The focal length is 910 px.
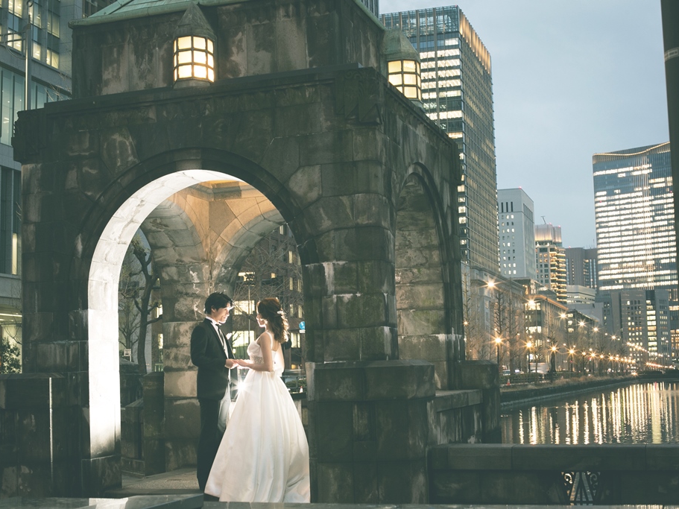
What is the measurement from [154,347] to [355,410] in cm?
3579

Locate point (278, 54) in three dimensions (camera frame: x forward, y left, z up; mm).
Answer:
(11650, 786, 2579)

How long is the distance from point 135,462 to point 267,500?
592 cm

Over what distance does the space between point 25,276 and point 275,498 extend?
4.51m

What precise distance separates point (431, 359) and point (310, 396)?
3286 millimetres

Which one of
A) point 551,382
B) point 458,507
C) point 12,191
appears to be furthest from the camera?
point 551,382

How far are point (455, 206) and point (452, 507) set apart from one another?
864cm

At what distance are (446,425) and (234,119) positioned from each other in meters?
4.61

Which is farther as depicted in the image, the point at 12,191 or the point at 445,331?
the point at 12,191

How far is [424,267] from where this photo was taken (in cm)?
1337

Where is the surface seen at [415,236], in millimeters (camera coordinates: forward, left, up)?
(13284, -1114, 262)

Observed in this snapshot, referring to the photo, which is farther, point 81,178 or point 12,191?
point 12,191

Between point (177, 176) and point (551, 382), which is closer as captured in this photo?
point (177, 176)

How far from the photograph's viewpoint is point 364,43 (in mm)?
12425

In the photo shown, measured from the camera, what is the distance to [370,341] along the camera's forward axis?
10.3m

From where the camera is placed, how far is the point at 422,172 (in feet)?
41.3

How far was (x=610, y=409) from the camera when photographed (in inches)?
1718

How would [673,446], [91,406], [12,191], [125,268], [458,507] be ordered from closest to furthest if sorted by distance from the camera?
[458,507] → [673,446] → [91,406] → [125,268] → [12,191]

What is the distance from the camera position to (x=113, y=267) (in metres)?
12.0

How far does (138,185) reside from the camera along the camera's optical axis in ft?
37.7

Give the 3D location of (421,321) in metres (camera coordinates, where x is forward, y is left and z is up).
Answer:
(13.26, -1.20, -0.98)

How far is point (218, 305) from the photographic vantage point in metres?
10.8

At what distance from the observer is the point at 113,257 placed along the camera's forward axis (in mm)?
11990
